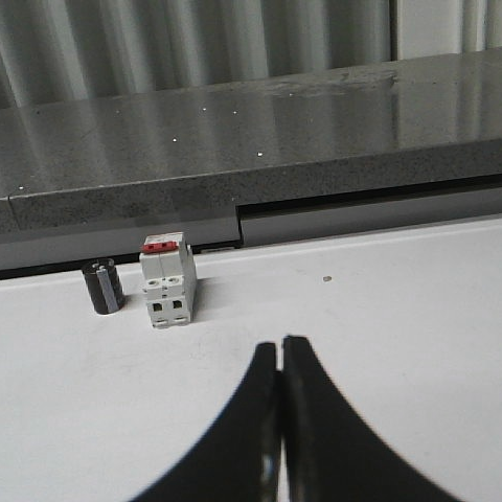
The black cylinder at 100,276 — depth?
47.4 cm
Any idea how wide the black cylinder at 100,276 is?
2.7 cm
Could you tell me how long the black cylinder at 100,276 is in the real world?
5.2 cm
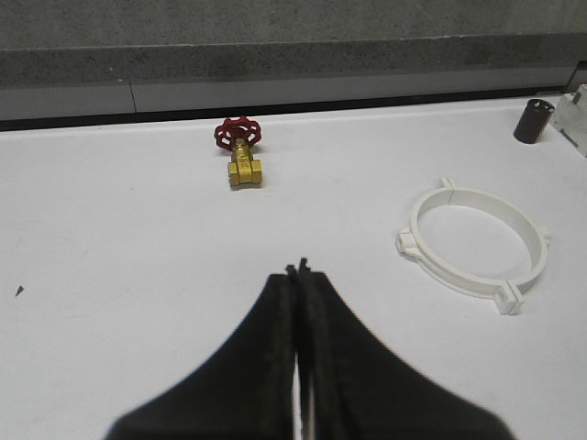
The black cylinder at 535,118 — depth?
52.9 cm
